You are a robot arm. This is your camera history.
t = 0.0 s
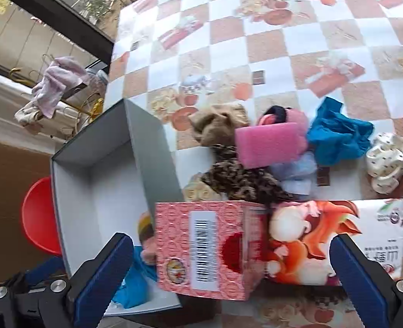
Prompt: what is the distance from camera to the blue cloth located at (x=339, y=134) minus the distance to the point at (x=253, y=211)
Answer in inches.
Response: Depth-wise, the blue cloth located at (x=339, y=134) exceeds the point at (x=253, y=211) by 1.5 in.

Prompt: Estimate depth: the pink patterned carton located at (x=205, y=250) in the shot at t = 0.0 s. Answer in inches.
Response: The pink patterned carton located at (x=205, y=250) in the shot at t = 0.0 s lies at roughly 6.8 in from the camera.

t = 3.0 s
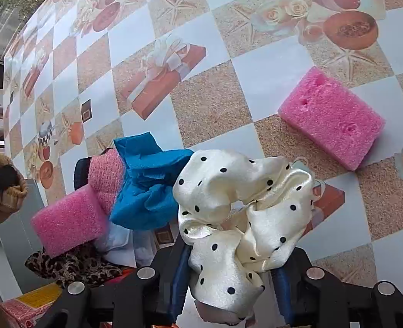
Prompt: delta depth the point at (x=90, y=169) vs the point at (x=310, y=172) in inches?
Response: Measured from the camera, the point at (x=90, y=169) sits behind the point at (x=310, y=172) by 1.5 in.

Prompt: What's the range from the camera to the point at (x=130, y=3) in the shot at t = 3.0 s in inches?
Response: The camera is separated from the point at (x=130, y=3) in the shot at t = 3.0 s by 9.9 in.

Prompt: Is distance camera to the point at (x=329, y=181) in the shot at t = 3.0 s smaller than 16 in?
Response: yes

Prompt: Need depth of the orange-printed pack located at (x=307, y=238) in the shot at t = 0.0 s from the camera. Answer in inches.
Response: The depth of the orange-printed pack located at (x=307, y=238) in the shot at t = 0.0 s is 8.5 in.

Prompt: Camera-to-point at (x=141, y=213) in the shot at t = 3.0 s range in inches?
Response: Looking through the camera, the point at (x=141, y=213) in the shot at t = 3.0 s is about 7.0 in away.

